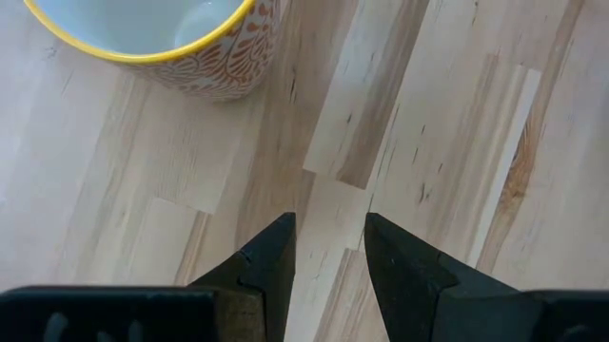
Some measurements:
Question: how far ahead along the gripper direction is the yellow-rimmed white mug
Use a full sentence.
Answer: Moving straight along its axis, the tool tip reaches the level of the yellow-rimmed white mug after 7 mm.

Question: gripper has to go right for the yellow-rimmed white mug?
Answer: no

Question: Do the fingers need to come up or go down in the wrist cam's view to aim at the yellow-rimmed white mug? Use a full sentence.
Answer: To face the yellow-rimmed white mug head-on, the arm should shift in its camera frame up.

